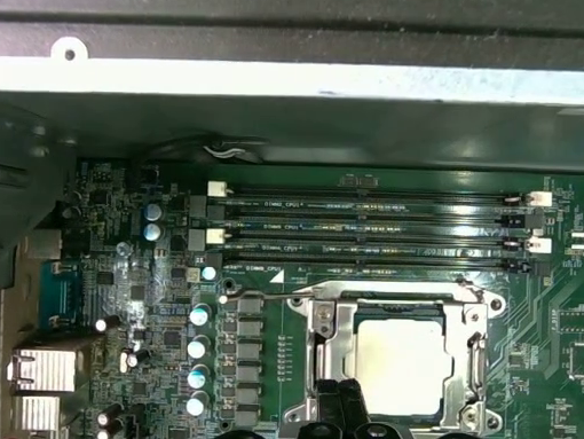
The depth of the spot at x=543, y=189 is 21.3 centimetres.
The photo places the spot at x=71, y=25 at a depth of 6.6 centimetres.
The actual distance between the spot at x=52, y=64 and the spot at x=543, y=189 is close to 21.3 centimetres.
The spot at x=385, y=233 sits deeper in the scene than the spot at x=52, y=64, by 14.5 centimetres.
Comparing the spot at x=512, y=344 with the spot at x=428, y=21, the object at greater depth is the spot at x=512, y=344.
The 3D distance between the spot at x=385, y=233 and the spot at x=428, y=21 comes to 15.3 centimetres.
